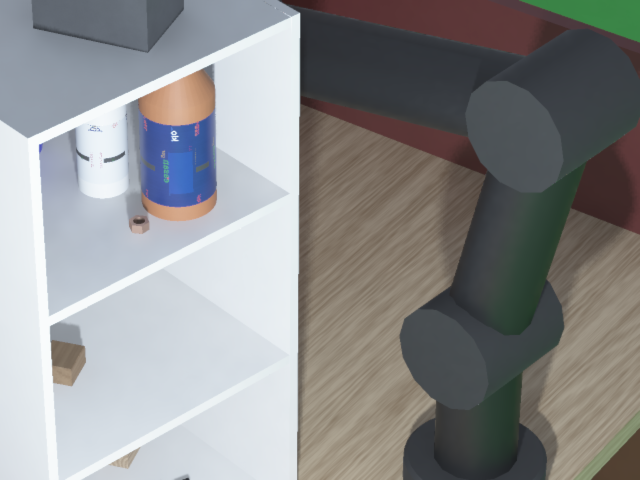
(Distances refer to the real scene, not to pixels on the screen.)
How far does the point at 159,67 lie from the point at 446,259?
80.3 cm

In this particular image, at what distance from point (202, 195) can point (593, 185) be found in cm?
77.0

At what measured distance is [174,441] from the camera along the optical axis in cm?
273.8

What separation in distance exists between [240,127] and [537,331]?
352 millimetres

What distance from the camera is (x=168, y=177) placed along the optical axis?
238.6cm

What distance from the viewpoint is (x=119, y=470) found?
270.0cm

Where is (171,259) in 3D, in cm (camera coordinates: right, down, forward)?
(-12.9, 1.7, 237.5)

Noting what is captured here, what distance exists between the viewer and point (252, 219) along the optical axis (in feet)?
7.97

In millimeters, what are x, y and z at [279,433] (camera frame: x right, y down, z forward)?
(-39, 186, 2624)

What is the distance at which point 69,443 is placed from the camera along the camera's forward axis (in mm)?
2448

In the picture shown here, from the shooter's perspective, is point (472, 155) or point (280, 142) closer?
point (280, 142)

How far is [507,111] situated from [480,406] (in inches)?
14.26

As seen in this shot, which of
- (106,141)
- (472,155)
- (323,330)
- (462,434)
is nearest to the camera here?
(106,141)

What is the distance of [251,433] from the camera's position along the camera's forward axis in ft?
8.74

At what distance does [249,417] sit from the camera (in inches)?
104.49

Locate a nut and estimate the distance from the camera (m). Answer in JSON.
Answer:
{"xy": [139, 224], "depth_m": 2.393}

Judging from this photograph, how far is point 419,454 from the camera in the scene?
8.812ft

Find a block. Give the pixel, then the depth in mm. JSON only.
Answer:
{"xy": [66, 362], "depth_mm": 2510}

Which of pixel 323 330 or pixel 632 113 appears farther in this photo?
pixel 323 330
